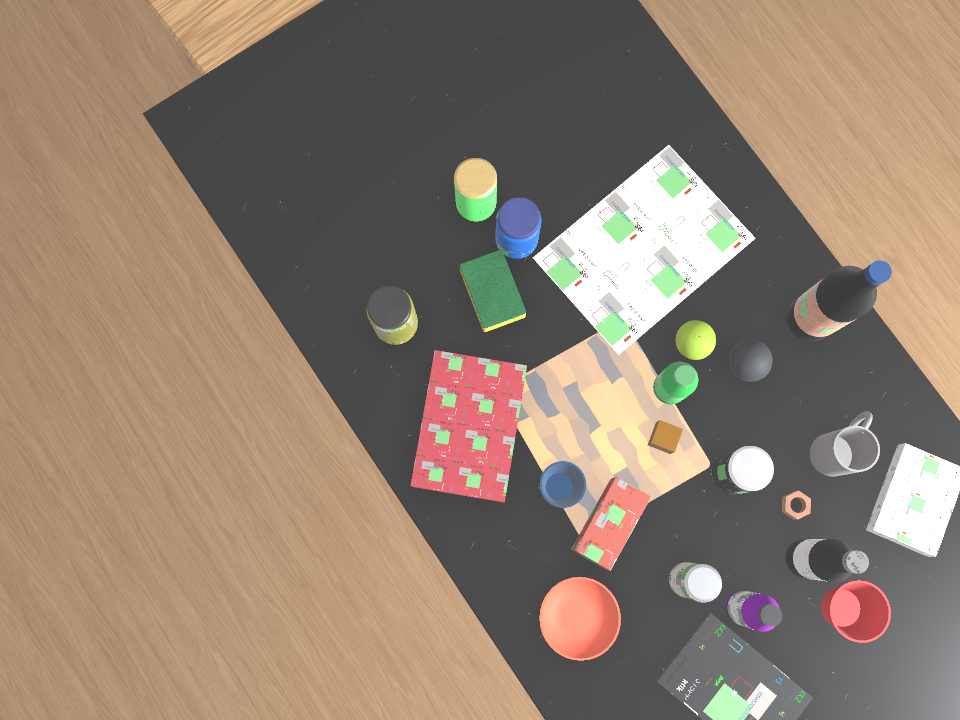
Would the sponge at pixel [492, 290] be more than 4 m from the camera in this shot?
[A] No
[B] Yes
[A] No
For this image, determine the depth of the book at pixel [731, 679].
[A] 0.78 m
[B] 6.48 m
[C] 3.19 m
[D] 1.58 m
[D] 1.58 m
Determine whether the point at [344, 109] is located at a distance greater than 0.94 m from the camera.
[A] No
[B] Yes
[B] Yes
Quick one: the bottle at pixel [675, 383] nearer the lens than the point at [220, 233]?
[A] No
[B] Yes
[B] Yes
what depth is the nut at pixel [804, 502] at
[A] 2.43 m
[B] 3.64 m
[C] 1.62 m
[C] 1.62 m
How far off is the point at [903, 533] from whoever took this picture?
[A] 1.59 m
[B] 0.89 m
[A] 1.59 m
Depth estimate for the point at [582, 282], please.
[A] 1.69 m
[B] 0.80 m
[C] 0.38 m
[A] 1.69 m
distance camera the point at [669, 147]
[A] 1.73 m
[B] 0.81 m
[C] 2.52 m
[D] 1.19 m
[A] 1.73 m
